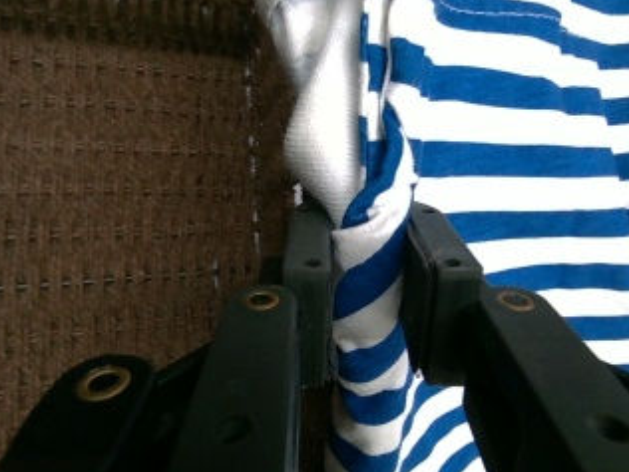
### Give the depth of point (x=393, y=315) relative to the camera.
90 millimetres

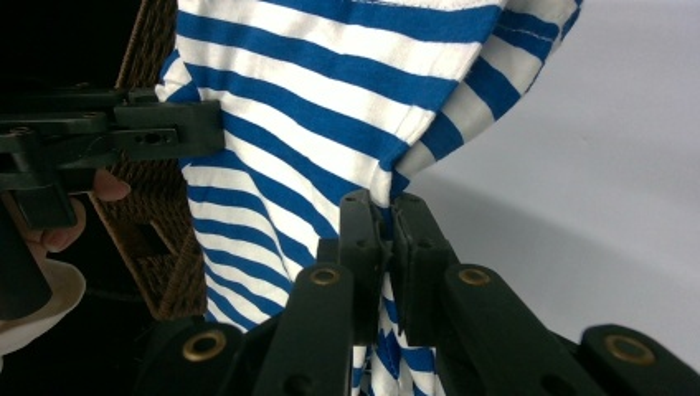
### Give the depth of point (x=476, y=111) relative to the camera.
97 millimetres

